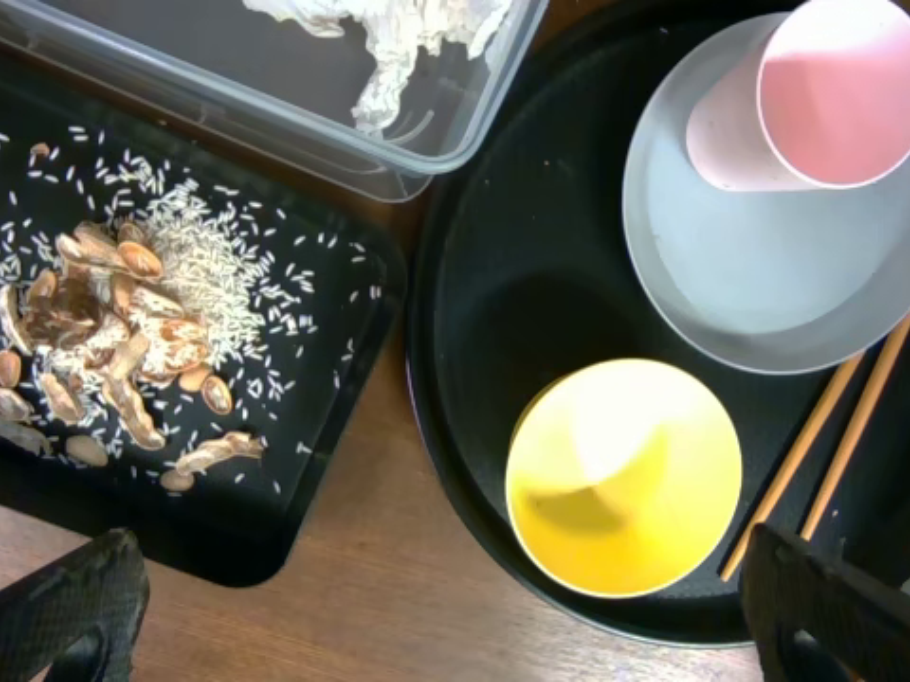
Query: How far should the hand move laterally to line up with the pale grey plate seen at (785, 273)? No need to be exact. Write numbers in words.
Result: nineteen centimetres right
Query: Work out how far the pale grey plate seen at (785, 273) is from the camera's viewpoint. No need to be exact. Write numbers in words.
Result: thirty-five centimetres
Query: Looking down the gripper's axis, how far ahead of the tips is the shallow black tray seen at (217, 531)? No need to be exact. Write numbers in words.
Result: eighteen centimetres
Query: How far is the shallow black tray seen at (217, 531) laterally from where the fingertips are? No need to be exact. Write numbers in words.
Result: twelve centimetres left
